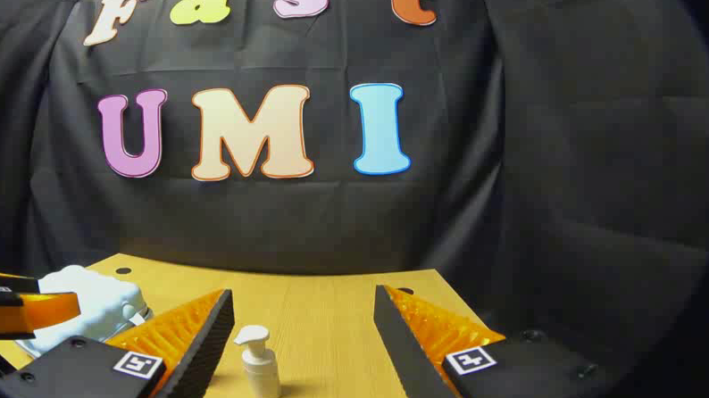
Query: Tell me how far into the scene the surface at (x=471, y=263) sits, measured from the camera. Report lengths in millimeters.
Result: 754 millimetres.
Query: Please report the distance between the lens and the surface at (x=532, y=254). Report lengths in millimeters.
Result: 652 millimetres.
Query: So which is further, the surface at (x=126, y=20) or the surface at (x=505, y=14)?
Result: The surface at (x=505, y=14).
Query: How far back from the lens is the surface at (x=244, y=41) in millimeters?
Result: 505 millimetres.
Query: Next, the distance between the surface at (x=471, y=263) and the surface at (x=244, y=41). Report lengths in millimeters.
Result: 867 millimetres.
